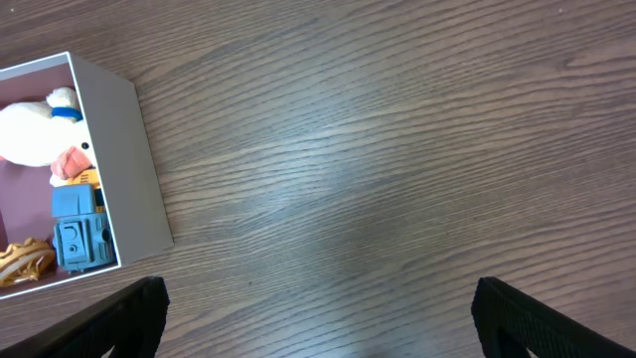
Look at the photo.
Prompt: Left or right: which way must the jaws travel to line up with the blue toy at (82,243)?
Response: left

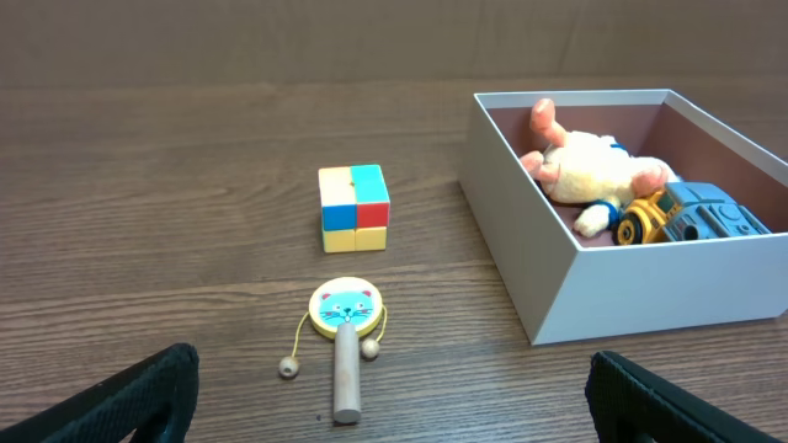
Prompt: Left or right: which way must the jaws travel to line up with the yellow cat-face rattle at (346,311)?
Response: left

